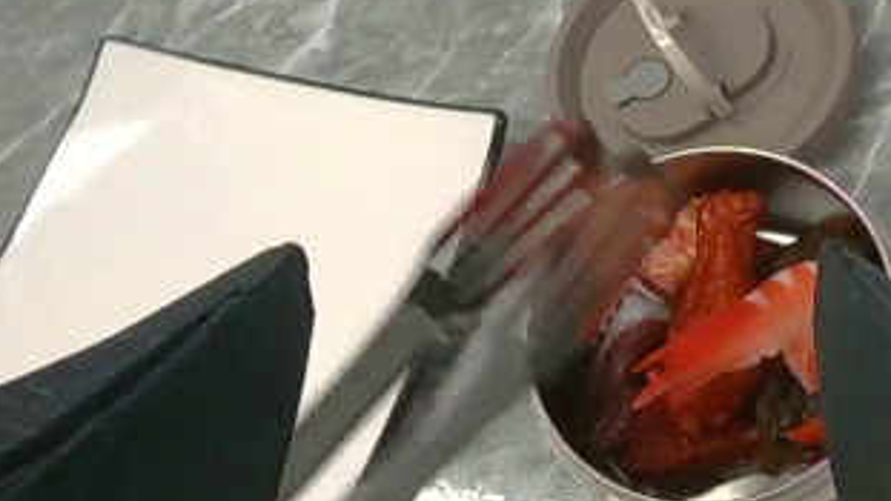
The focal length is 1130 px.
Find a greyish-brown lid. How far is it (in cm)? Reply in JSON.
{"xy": [709, 41], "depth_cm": 41.7}
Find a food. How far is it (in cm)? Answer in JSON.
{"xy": [697, 385], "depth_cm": 31.3}
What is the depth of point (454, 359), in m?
0.400
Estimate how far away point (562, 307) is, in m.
0.348
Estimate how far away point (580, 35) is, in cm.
43.5
